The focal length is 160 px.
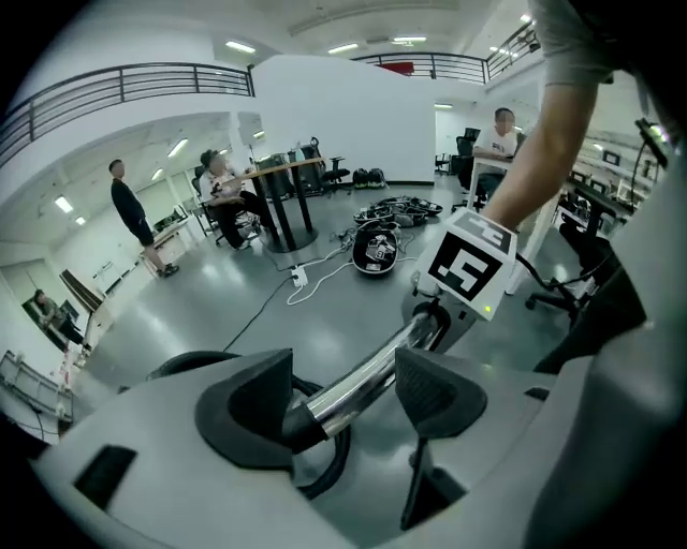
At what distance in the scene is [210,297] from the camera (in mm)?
1144

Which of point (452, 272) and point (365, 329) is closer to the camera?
point (452, 272)

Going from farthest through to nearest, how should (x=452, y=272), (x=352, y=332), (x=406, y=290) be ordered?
1. (x=406, y=290)
2. (x=352, y=332)
3. (x=452, y=272)

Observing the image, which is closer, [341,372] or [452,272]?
[452,272]

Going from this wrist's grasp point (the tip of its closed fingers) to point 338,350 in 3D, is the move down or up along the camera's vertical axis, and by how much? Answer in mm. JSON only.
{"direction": "down", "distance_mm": 323}

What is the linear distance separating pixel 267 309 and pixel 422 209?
1.797m

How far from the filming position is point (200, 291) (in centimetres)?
123.6

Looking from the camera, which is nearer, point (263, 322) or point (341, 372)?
point (341, 372)

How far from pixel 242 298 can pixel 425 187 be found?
3.620 m

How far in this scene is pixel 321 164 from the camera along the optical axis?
279.1 cm

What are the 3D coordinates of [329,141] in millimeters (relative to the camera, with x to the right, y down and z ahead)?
(-293, -2705, 2814)

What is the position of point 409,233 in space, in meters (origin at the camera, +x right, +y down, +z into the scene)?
(0.642, -0.366, 1.475)

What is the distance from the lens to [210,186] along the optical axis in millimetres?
1354

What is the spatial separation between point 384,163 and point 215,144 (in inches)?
218.15

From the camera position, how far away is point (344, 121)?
2540mm

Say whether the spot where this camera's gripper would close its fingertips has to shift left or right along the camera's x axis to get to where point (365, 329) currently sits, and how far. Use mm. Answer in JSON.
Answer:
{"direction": "right", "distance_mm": 105}

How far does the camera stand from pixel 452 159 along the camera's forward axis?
13.551 feet

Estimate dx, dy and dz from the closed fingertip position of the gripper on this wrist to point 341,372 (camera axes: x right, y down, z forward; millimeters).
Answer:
(-13, 393, 527)

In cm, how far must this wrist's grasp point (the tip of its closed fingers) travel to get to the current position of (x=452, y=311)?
15.0

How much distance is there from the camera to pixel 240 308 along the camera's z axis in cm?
100.7

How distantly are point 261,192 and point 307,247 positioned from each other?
29.59 inches

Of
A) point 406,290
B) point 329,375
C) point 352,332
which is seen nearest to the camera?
point 329,375

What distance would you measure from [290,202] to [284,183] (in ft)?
2.099

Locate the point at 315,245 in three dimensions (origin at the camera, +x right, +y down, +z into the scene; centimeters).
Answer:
(-27.0, -25.0, 152.7)

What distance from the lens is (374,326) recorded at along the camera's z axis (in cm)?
79.3

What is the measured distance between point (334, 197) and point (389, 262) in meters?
2.261

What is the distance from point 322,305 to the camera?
949mm
